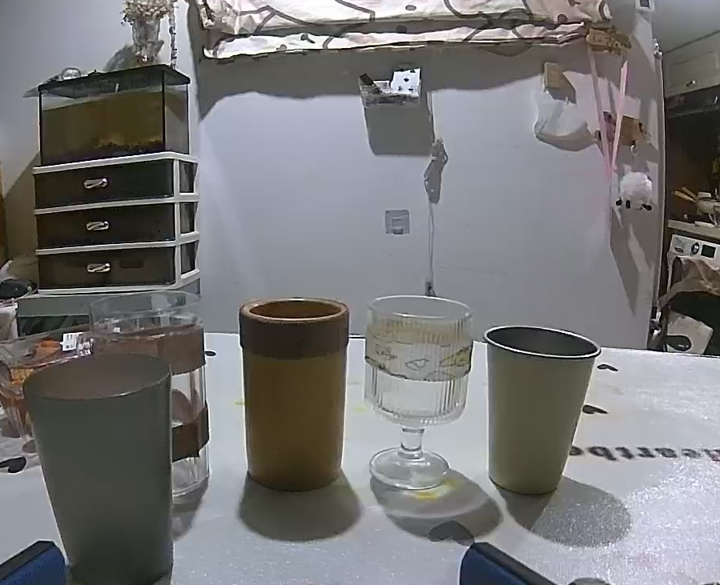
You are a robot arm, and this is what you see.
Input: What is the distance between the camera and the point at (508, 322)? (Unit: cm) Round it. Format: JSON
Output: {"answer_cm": 140}
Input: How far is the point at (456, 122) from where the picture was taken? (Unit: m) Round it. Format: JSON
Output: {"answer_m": 1.33}
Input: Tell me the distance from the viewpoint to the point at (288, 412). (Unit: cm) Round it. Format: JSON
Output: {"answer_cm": 37}
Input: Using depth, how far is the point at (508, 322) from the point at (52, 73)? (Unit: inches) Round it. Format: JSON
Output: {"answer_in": 51}
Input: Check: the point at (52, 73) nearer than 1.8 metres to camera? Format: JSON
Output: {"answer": true}
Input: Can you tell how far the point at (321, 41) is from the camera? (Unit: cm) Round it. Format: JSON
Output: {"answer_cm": 127}
